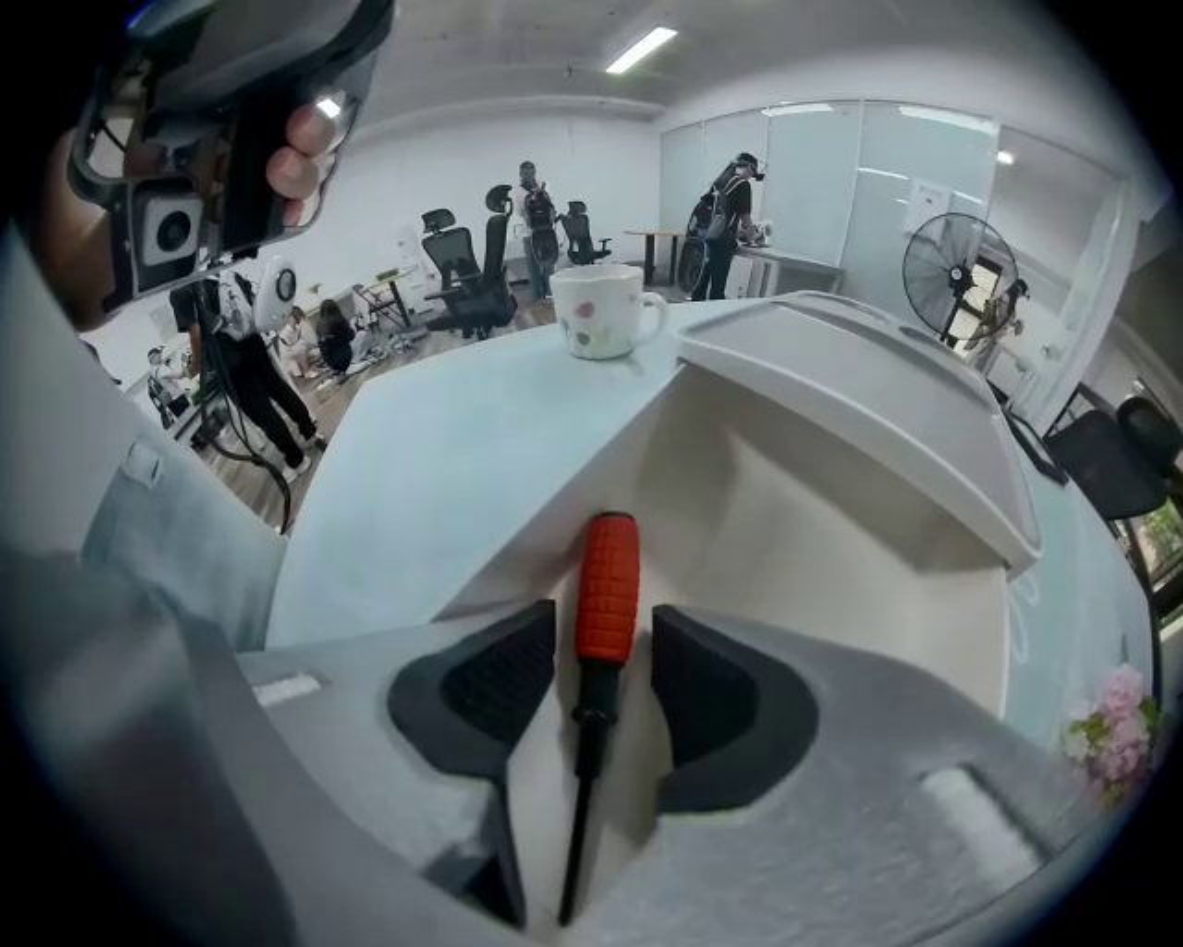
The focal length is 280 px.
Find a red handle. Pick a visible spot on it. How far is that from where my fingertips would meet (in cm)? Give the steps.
Where the fingertips would meet: pixel (579, 599), depth ≈ 10.7 cm
Red handle: pixel (610, 578), depth ≈ 10.4 cm
Ahead = object depth - fingertip depth = 10.4 - 10.7 = -0.3 cm
Right of the fingertips ≈ 1.2 cm
Down from the fingertips ≈ -1.0 cm
Distance = sqrt(ahead^2 + right^2 + down^2) = sqrt((-0.3)^2 + 1.2^2 + (-1.0)^2) = 1.6 cm
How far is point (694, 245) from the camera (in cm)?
204.1
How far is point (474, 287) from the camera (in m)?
1.842
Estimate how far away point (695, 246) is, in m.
2.024
